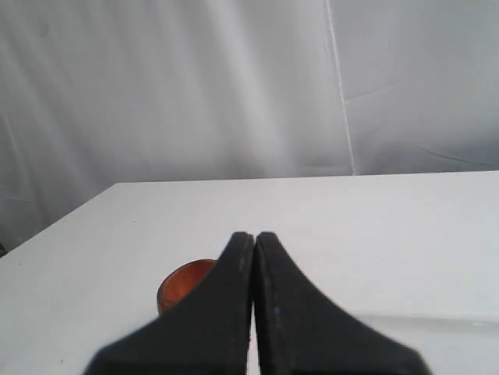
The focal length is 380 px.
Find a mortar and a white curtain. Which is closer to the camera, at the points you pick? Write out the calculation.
Mortar: at (181, 283), depth ≈ 49.6 cm
White curtain: at (196, 87), depth ≈ 99.0 cm
Comparison: 49.6 < 99.0
Answer: mortar
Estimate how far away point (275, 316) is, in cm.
7.0
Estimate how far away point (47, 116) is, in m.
1.30
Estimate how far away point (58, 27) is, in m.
1.10
